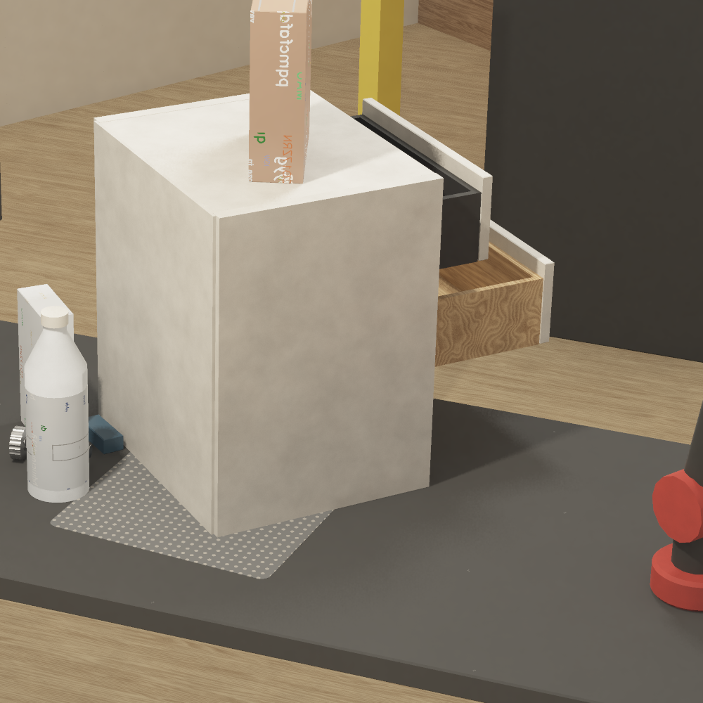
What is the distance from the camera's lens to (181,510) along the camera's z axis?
111.97 inches

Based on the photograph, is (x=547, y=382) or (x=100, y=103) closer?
(x=547, y=382)

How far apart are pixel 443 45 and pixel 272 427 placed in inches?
160.66

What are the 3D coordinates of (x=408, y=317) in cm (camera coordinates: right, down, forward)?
(6.2, -3.7, 280.1)

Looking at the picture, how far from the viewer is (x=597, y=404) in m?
4.870

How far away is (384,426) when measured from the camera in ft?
9.333

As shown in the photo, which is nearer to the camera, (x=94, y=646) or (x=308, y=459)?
(x=308, y=459)

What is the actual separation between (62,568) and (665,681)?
2.121 feet

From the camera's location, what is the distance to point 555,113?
4936 mm

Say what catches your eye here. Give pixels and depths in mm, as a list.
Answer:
- box [279, 90]: 2679 mm
- block [104, 435]: 2959 mm

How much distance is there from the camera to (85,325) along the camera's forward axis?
512.2 centimetres

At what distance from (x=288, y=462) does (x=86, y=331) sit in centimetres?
234.9

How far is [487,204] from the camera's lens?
282.3 centimetres

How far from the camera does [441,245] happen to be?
281.7 centimetres

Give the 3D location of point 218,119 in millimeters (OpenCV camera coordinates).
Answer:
(-149, -261, 2893)

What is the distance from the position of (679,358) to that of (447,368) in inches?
18.27

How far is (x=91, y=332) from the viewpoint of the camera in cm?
509.3

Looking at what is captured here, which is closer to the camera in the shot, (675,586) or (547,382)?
(675,586)
